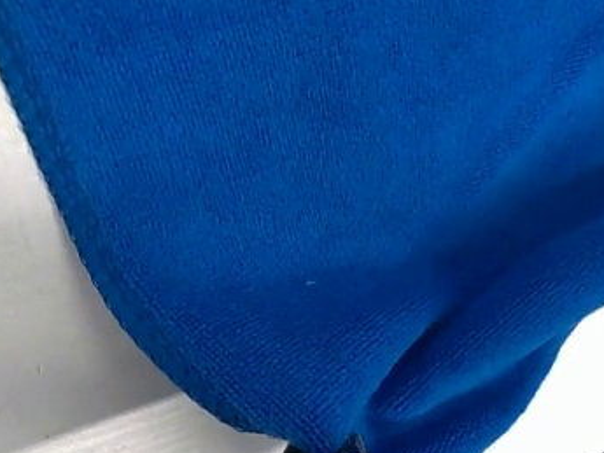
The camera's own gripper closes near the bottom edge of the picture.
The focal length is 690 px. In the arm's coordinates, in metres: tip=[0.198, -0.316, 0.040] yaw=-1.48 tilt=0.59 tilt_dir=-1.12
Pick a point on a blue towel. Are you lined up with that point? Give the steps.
Blue towel: at (335, 137)
Where the gripper would land: (271, 365)
Offset right in the picture ≈ 0.018 m
Offset up in the picture ≈ 0.055 m
Picture right, in the arm's axes = (cos(yaw), sin(yaw)) = (cos(-1.48), sin(-1.48)) = (0.091, -0.996)
Picture up, in the arm's axes = (-sin(yaw), cos(yaw)) = (0.996, 0.091)
Move = offset right * picture right + offset up * picture up = 0.018 * (0.091, -0.996) + 0.055 * (0.996, 0.091) = (0.056, -0.013) m
New position = tip + move = (0.198, -0.316) + (0.056, -0.013) = (0.254, -0.329) m
Distance to move = sqrt(0.056^2 + (-0.013)^2) = 0.057 m
Lined up (within 0.02 m)? 0.057 >= 0.02, so no
